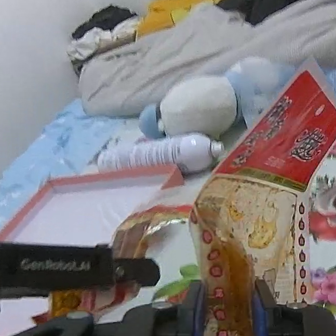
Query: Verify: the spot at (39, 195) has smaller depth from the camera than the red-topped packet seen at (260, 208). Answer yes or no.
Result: no
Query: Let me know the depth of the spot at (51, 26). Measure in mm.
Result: Close to 1959 millimeters.
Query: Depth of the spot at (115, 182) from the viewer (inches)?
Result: It's about 26.0 inches away.
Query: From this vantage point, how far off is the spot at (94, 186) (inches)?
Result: 27.2 inches.
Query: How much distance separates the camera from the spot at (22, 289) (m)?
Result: Maybe 0.152 meters.
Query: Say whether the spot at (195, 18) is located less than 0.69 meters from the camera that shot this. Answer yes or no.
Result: no
